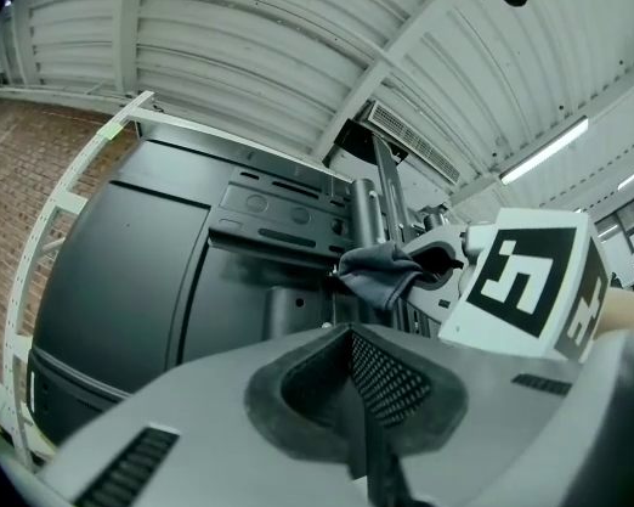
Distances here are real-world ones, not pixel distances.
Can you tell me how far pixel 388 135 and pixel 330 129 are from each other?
48.0cm

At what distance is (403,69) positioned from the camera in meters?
0.745

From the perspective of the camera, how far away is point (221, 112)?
134.7 cm

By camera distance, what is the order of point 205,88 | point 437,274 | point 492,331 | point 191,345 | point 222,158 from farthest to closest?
point 205,88 → point 222,158 → point 191,345 → point 437,274 → point 492,331

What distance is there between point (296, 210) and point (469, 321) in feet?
0.826

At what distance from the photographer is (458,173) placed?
1435mm

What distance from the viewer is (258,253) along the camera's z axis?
0.805ft

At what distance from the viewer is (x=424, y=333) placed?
273mm

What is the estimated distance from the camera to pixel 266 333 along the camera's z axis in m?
0.256

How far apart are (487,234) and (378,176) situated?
5.563ft

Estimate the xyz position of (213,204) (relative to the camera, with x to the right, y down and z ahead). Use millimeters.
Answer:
(-194, -85, 316)

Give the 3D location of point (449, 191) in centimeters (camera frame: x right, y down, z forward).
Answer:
(175.5, -80.6, 195.4)

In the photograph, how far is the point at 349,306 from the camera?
0.990ft

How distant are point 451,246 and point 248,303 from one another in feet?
0.906

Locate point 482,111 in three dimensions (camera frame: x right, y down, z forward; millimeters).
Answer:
(1455, -1265, 942)

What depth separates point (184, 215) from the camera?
0.938ft

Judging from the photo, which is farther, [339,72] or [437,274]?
[339,72]

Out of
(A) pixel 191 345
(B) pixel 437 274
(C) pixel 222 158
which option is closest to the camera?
(B) pixel 437 274

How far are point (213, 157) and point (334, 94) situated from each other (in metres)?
1.386

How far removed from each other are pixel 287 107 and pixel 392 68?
0.923 m

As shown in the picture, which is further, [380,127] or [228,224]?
[380,127]

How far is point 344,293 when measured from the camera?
0.309 meters

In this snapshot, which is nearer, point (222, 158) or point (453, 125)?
point (222, 158)
